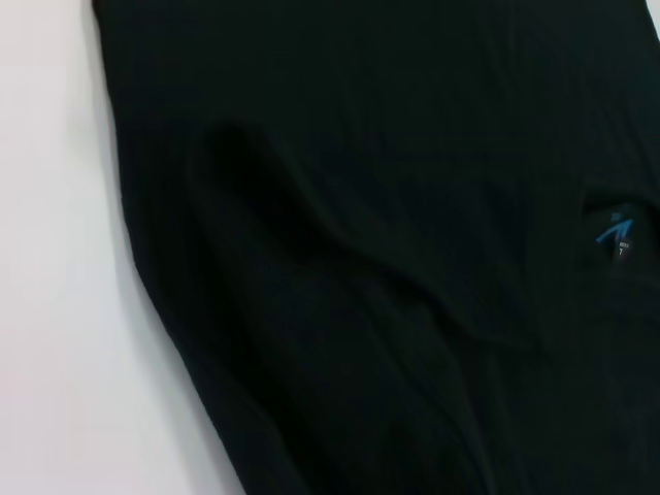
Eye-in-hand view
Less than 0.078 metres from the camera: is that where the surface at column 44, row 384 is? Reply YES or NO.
NO
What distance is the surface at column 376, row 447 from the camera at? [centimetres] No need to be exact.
22
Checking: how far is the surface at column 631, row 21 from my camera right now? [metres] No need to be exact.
0.54
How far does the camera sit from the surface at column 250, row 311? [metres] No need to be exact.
0.21
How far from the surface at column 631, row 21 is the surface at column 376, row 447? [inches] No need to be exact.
19
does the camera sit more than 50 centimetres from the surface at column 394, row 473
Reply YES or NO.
NO
